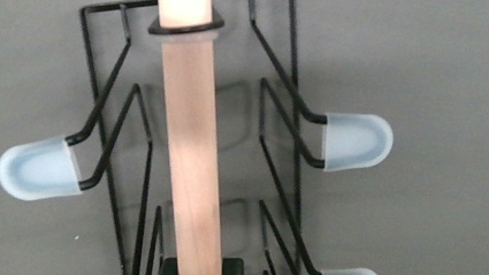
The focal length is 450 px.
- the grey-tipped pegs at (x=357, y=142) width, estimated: 1.0 inches
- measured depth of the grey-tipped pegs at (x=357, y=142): 6.2 inches
